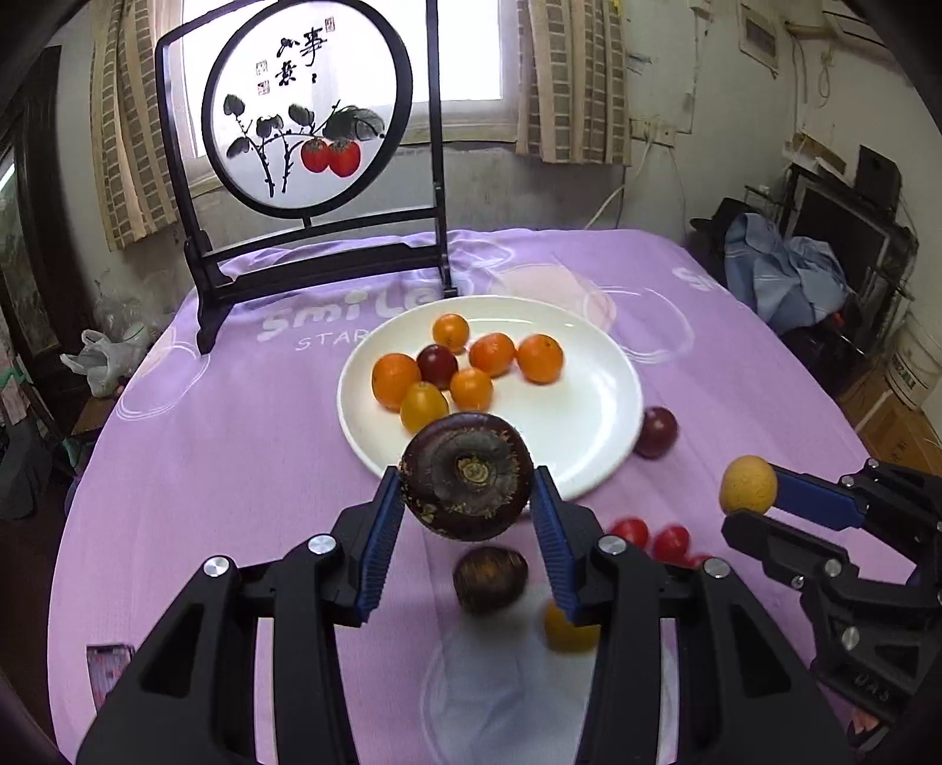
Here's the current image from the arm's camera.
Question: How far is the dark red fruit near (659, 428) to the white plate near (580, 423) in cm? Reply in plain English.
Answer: Somewhere around 6.7 cm.

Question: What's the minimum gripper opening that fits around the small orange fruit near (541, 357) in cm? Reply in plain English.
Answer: About 4.2 cm.

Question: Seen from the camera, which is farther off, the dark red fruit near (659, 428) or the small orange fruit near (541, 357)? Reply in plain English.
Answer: The more distant is the small orange fruit.

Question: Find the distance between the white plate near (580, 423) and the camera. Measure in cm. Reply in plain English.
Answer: Roughly 29.2 cm.

